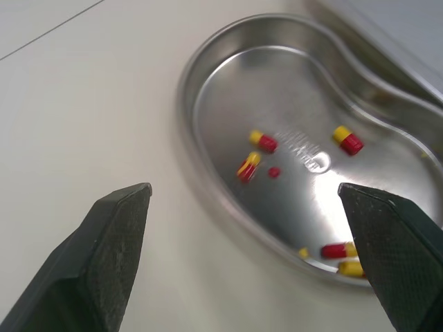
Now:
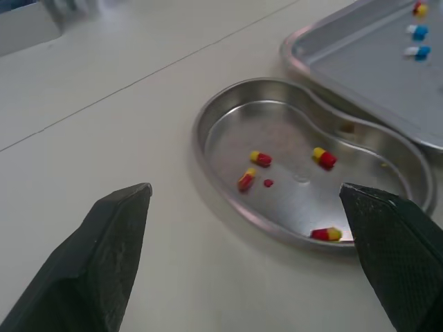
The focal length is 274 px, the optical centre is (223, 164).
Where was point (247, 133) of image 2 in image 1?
[250, 96]
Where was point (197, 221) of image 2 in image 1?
[185, 221]
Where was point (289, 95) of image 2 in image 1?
[311, 43]
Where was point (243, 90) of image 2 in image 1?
[247, 30]
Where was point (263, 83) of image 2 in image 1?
[276, 21]
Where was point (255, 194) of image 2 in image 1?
[257, 188]
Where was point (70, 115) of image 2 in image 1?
[16, 51]
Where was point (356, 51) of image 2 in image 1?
out of view
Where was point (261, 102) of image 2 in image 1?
[270, 48]
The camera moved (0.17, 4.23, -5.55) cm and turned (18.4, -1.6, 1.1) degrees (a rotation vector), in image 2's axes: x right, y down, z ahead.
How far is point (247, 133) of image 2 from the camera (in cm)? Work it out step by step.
Match in image 1: (250, 96)
Lens distortion: small
With the camera's turn undone = (250, 96) rotated by (-18.4, 1.6, -1.1) degrees = (257, 185)
Shift in y = 185 − 133 = 52 px
Pixels from centre = 185 − 164 = 21 px
Depth = (focal length × move down − pixels from centre × move ahead) ÷ shift = (274 × 4.23 − 21 × (-5.55)) ÷ 52 = (1159.02 − (-116.55)) ÷ 52 = 1275.57 ÷ 52 = 24.5 cm
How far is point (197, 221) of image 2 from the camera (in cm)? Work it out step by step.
Match in image 1: (185, 221)
Lens distortion: small
With the camera's turn undone = (185, 221) rotated by (-18.4, 1.6, -1.1) degrees = (191, 324)
Shift in y = 324 − 221 = 103 px
Pixels from centre = 324 − 164 = 160 px
Depth = (focal length × move down − pixels from centre × move ahead) ÷ shift = (274 × 4.23 − 160 × (-5.55)) ÷ 103 = (1159.02 − (-888)) ÷ 103 = 2047.02 ÷ 103 = 19.9 cm
